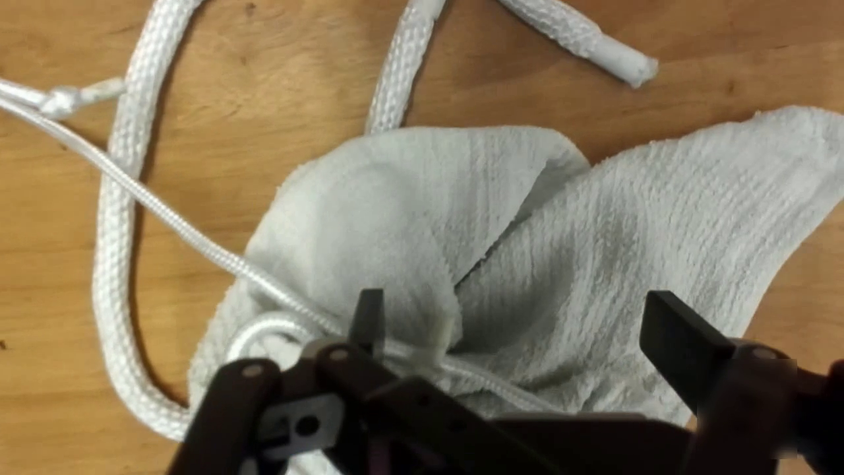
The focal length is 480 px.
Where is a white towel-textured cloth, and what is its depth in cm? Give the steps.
Position in the image: (517, 243)
Endpoints: (295, 289), (782, 262)
Span in the image = sqrt((782 - 295)^2 + (289 - 262)^2) = 488 px
Actual span ≈ 20.1 cm
Depth = focal length * actual span / span in the image = 480 * 20.1 / 488 = 19.8 cm
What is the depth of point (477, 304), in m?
0.196
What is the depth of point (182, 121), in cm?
20.9
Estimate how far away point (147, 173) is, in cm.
21.2
